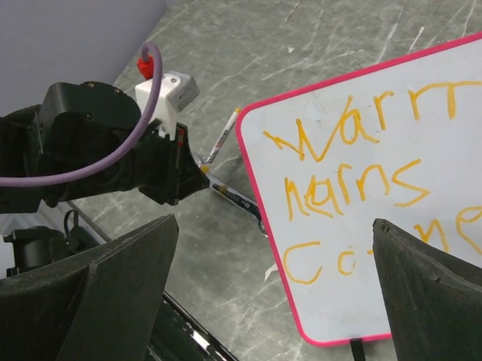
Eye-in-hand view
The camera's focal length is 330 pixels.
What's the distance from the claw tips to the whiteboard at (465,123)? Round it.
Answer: Something like 24 centimeters.
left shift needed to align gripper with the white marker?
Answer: Yep.
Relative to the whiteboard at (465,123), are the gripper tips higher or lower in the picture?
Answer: In the picture, the gripper tips appear lower than the whiteboard at (465,123).
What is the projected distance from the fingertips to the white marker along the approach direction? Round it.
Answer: It's 27 centimeters.
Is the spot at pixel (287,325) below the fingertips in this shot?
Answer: Yep.
